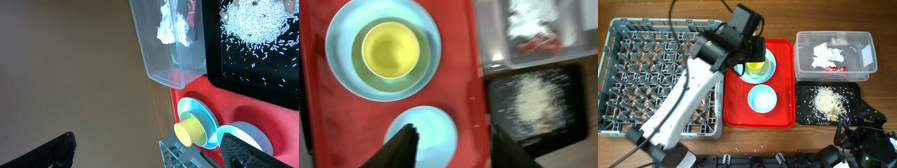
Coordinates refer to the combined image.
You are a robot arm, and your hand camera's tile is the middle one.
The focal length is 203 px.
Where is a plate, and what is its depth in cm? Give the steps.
Position in the image: (342, 24)
Endpoints: (325, 46), (441, 46)
Apparent span = 441 - 325 = 116 px
True span ~ 18.5 cm
Depth = focal length * true span / apparent span = 203 * 18.5 / 116 = 32.4 cm
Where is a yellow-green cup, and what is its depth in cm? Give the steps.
Position in the image: (390, 50)
Endpoints: (362, 50), (419, 50)
Apparent span = 419 - 362 = 57 px
True span ~ 8.1 cm
Depth = focal length * true span / apparent span = 203 * 8.1 / 57 = 28.8 cm
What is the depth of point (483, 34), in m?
0.401
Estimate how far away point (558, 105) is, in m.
0.487
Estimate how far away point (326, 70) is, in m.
0.324
